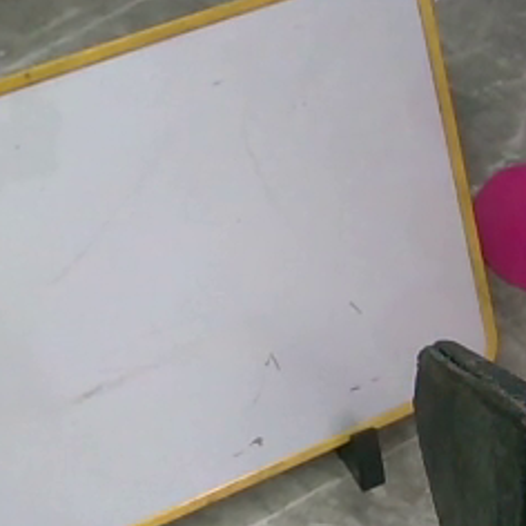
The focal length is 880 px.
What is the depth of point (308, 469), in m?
0.44
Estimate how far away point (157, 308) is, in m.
0.38
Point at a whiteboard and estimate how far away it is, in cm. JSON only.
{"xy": [159, 261], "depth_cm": 37.1}
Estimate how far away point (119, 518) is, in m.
0.39
